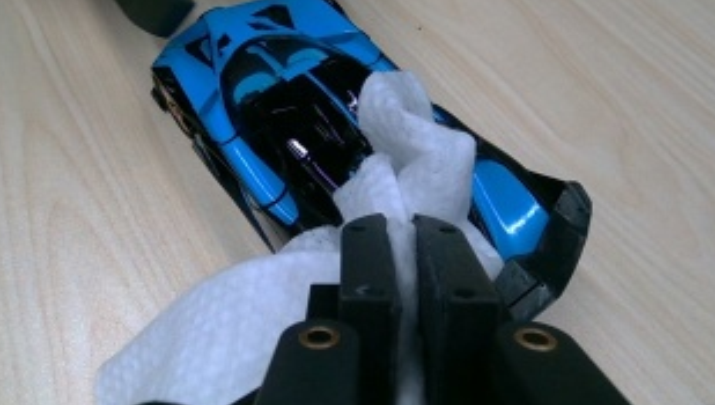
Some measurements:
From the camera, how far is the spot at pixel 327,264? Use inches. Approximately 3.7in.
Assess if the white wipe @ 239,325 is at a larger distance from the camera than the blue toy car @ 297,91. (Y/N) N.
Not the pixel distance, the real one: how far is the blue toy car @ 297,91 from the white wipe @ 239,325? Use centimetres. Approximately 8.3cm.
